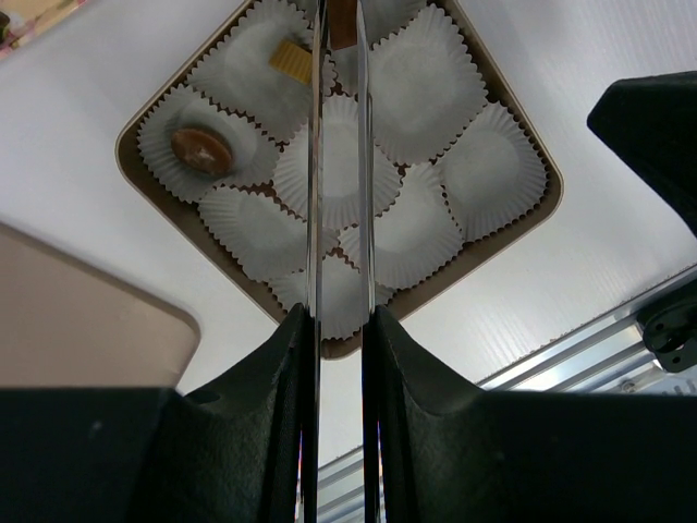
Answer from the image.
Check whether the distance from the camera to the spot at [492, 280] is below 0.8 m.
=> Yes.
farther from camera: the spot at [432, 349] than the spot at [451, 43]?
=> Yes.
Depth check: is the spot at [31, 49] in front of the spot at [193, 357] from the camera's point of view?
=> Yes.
Check whether the distance from the camera to the spot at [163, 41] is below 0.6 m.
=> Yes.
The spot at [31, 49] from the spot at [193, 357], distance? Answer in m. Just the number.
=> 0.230
What's the camera depth reading for the spot at [660, 71]? Answer in m. Just the number.
=> 0.262
